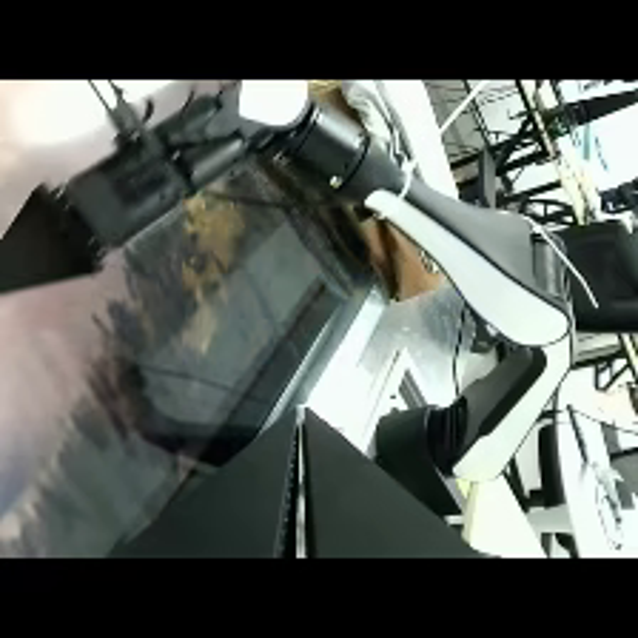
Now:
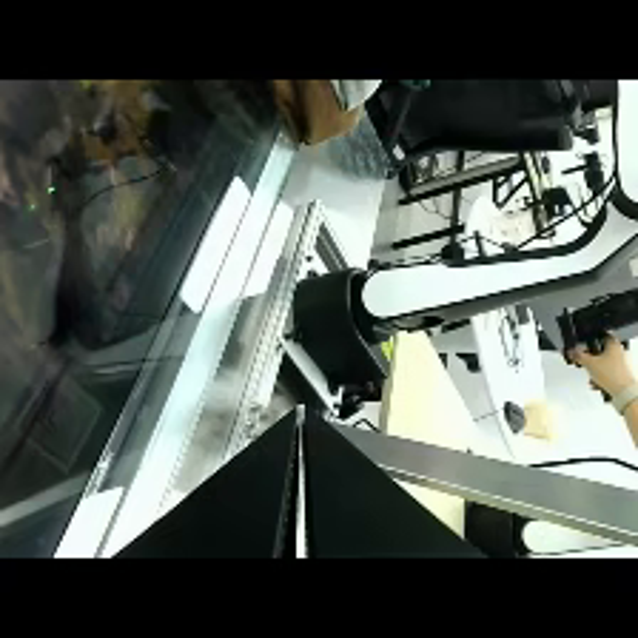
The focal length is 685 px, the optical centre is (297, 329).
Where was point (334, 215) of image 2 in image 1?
[419, 364]
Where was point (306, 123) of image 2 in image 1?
[395, 281]
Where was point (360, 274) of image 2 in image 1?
[437, 411]
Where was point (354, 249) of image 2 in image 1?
[435, 396]
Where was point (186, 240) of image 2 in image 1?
[284, 366]
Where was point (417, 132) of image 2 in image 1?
hidden
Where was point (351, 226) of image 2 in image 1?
[436, 378]
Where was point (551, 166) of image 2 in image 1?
out of view
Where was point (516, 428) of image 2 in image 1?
out of view
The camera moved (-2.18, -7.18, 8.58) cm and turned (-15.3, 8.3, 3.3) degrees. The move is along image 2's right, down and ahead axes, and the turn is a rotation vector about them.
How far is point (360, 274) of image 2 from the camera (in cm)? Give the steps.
Match in image 1: (437, 411)
Lens distortion: small
Without the rotation = (437, 411) rotated by (15.3, -8.3, -3.3) degrees = (335, 222)
Shift in y = 222 - 274 = -52 px
Pixels from centre = 222 - 329 = -107 px
Depth = (focal length * move down - pixels from centre * move ahead) / shift = (685 * (-7.18) - (-107) * 8.58) / (-52) = (-4918.3 - (-918.06)) / (-52) = -4000.24 / (-52) = 76.9 cm
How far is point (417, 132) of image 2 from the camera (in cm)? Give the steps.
Match in image 1: hidden, so can't triangulate
Depth by eye ~ 196.7 cm
